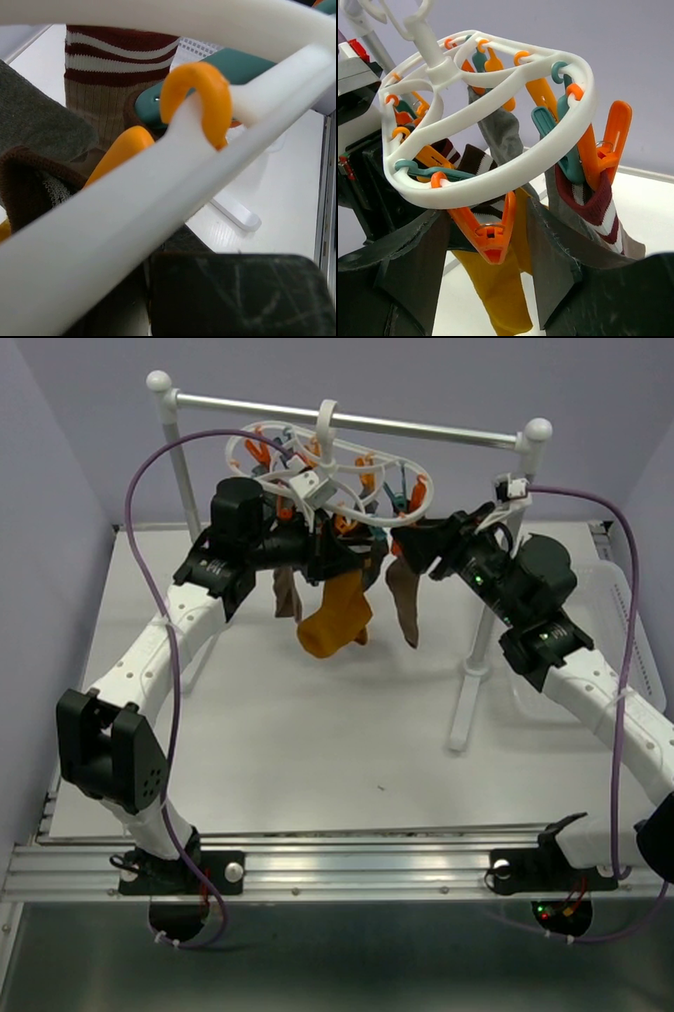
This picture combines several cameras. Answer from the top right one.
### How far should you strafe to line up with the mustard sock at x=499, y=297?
Right: 0.7 centimeters

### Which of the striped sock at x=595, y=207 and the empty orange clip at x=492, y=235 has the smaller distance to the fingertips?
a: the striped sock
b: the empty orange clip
b

